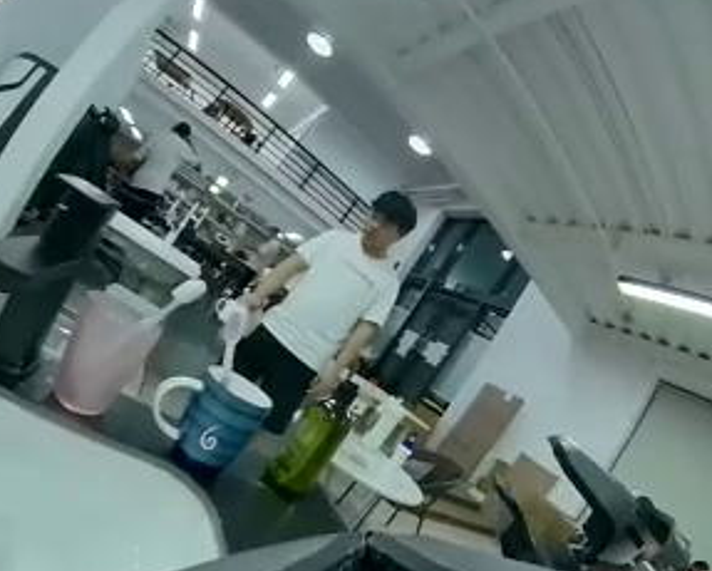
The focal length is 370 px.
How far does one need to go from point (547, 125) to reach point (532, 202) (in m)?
1.137

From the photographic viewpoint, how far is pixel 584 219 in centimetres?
277.9

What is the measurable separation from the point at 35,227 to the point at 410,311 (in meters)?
5.019

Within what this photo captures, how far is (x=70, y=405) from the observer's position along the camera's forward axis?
0.272 metres

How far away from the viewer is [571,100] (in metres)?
1.961

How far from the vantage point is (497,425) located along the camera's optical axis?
410.0cm

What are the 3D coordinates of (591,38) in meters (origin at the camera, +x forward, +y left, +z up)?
(1.543, -1.135, 1.266)

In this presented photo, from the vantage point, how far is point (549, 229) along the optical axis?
10.210 ft

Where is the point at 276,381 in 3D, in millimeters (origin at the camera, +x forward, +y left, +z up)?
(1548, 344, -406)

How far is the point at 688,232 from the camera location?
2015mm

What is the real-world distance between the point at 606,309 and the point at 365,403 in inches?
141.55

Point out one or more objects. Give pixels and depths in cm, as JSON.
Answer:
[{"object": "dark tap", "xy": [26, 281], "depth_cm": 19.7}, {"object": "pink cup", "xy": [95, 361], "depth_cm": 27.9}]

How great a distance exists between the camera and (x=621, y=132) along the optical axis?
1.882 meters

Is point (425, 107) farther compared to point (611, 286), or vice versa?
point (611, 286)

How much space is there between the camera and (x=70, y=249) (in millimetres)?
271

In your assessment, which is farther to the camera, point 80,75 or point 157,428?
point 80,75

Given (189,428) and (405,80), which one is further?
(405,80)

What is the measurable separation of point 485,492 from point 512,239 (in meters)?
2.897
